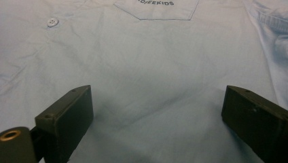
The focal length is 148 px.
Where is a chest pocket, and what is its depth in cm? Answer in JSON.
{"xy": [156, 8], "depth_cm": 15.4}
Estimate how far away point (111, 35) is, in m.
0.14
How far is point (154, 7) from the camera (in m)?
0.16
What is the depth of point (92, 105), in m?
0.09
